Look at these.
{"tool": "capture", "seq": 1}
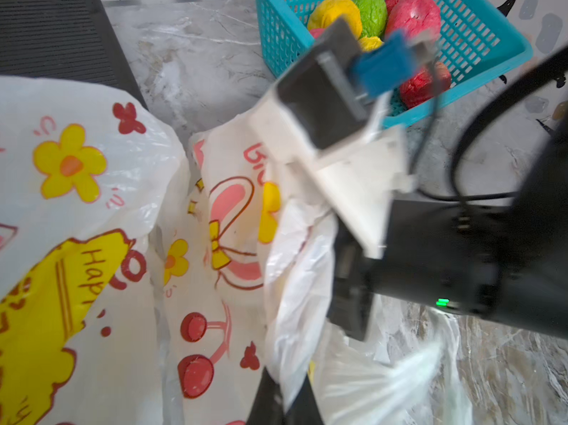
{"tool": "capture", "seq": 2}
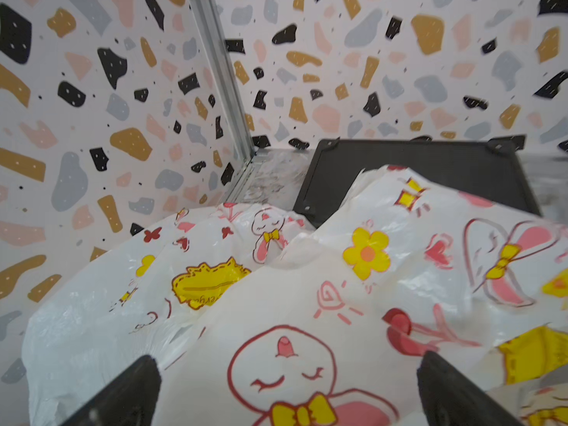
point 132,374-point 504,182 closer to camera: point 132,374
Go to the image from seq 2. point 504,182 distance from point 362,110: 26cm
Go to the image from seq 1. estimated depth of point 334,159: 9cm
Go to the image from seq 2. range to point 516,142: 44cm
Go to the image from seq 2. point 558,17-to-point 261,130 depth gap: 25cm
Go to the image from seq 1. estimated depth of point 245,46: 35cm
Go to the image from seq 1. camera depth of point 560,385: 27cm
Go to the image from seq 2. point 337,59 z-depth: 45cm
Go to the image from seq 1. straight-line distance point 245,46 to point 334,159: 34cm
